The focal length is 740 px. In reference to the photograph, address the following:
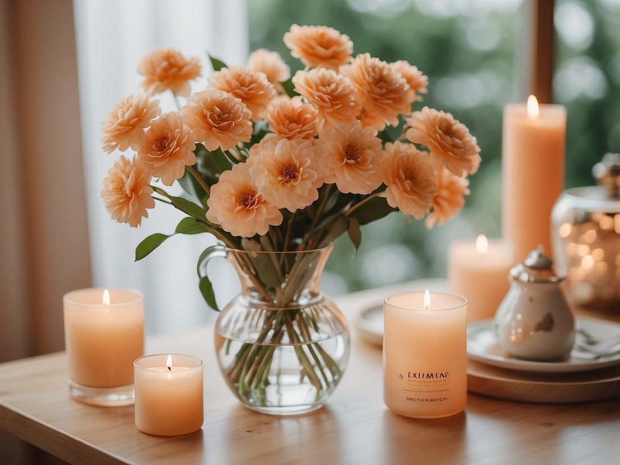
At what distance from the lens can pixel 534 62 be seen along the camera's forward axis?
1540 mm

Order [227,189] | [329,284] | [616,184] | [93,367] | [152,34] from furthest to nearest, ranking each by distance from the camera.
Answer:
[329,284] → [152,34] → [616,184] → [93,367] → [227,189]

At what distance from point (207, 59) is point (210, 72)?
0.15 ft

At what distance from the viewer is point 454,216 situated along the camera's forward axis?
864 millimetres

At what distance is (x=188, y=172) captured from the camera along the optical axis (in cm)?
83

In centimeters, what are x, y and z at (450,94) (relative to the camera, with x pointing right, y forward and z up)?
(83, 437, 81)

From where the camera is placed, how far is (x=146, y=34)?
5.06 ft

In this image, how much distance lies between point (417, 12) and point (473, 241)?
3.29 metres

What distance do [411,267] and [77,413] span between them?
3.74 meters

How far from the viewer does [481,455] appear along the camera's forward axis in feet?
2.41

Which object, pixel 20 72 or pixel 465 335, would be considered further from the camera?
pixel 20 72

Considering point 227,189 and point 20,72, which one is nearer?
point 227,189

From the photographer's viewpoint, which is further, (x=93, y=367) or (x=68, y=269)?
(x=68, y=269)

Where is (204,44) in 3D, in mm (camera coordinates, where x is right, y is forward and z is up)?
(-234, 1645, 418)

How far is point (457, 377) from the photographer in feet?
2.68

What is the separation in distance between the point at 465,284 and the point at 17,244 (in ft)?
2.58

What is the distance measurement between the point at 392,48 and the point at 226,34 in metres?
2.83

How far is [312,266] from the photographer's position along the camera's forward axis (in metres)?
0.83

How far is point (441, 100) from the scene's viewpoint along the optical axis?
4.37 m

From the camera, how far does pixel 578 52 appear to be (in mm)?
3990

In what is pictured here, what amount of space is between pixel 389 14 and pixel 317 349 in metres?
3.74

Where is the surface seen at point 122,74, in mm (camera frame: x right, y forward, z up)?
(-382, 1501, 322)

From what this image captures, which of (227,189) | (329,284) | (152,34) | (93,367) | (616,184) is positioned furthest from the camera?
(329,284)
